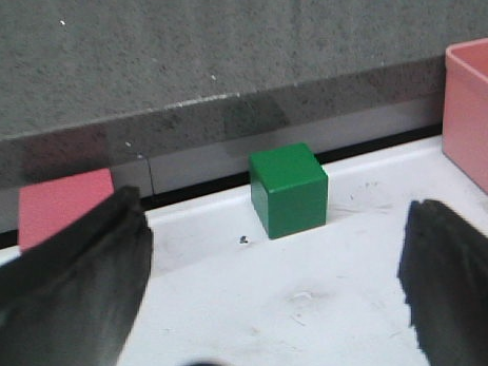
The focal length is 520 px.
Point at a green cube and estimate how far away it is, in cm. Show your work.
Pixel: (289, 180)
Edges: (280, 148), (299, 231)
Apparent span = sqrt((299 - 280)^2 + (231 - 148)^2) = 85 px
True span ≈ 6.6 cm
Distance = focal length * true span / apparent span = 520 * 6.6 / 85 = 40.4 cm
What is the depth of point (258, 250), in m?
0.390
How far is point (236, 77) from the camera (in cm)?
42.0
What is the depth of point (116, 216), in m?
0.095
